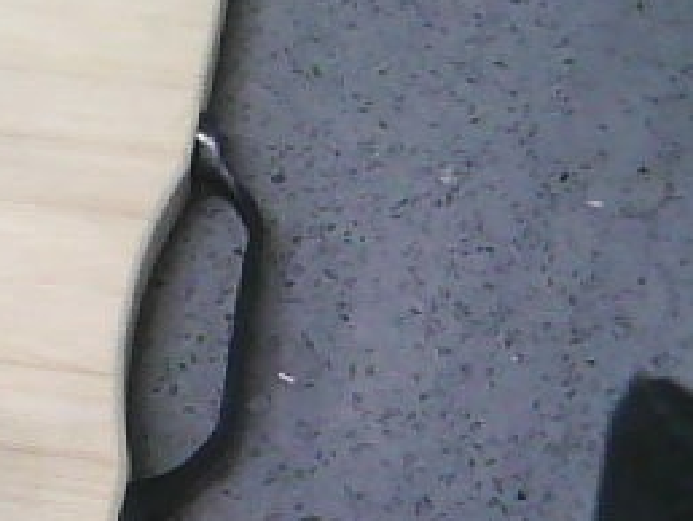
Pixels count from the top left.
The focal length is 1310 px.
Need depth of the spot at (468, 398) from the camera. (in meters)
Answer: 0.311 m
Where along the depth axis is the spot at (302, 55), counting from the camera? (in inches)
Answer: 14.2 in
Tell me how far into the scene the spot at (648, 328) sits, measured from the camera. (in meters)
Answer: 0.324 m
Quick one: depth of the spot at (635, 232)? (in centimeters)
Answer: 33.8 cm
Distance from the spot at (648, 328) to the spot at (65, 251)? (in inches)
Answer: 5.5 in
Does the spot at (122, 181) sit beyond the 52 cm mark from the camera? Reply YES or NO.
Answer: NO
